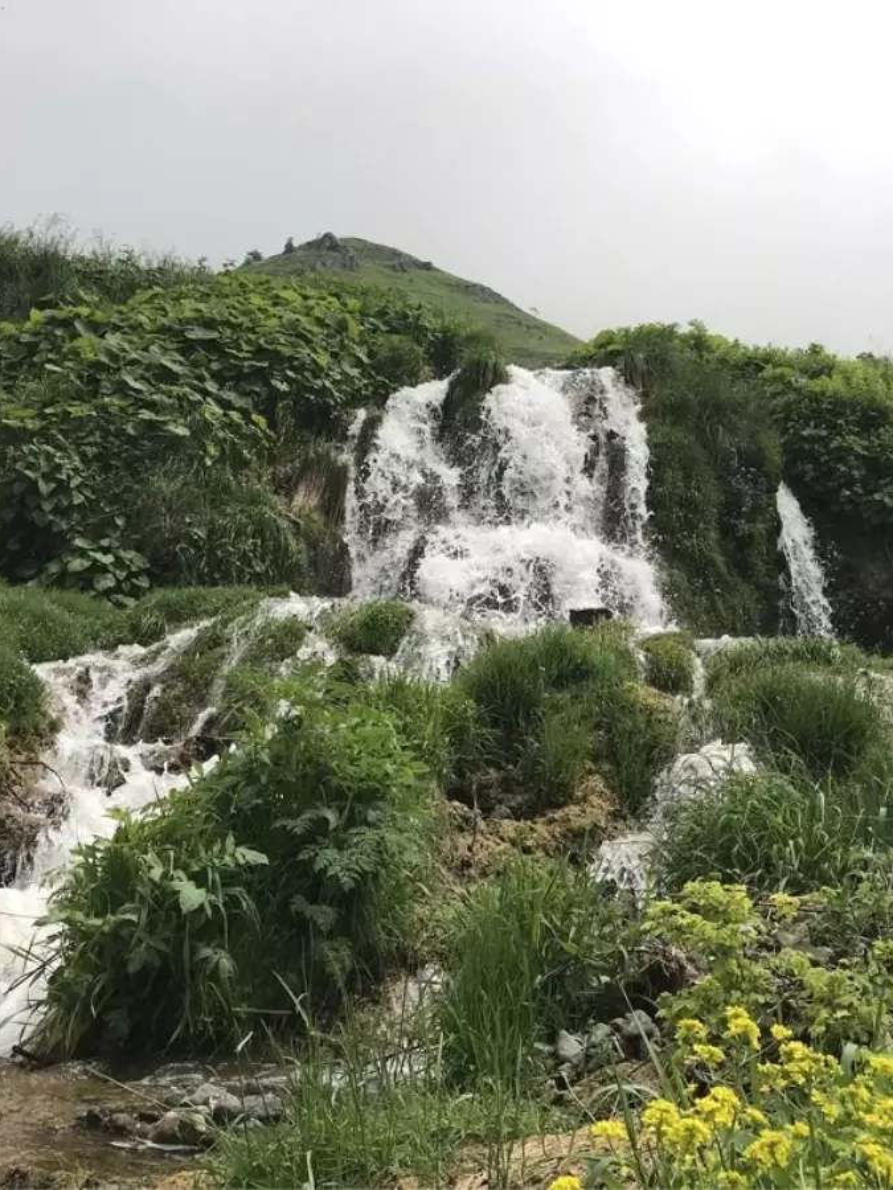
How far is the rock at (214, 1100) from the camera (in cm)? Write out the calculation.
Endpoints: (195, 1088), (240, 1116)
Actual span ≈ 17.8 cm
Span in pixels = √((240 - 195)² + (1116 - 1088)²) = 53 px
Focal length ≈ 1070 px
Distance from the camera = focal length · actual span / span in pixels = 1070 · 17.8 / 53 = 359.4 cm
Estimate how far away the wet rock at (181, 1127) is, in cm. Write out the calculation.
Endpoints: (151, 1125), (212, 1129)
Actual span ≈ 20.0 cm
Span in pixels = √((212 - 151)² + (1129 - 1125)²) = 61 px
Distance from the camera = focal length · actual span / span in pixels = 1070 · 20.0 / 61 = 350.8 cm
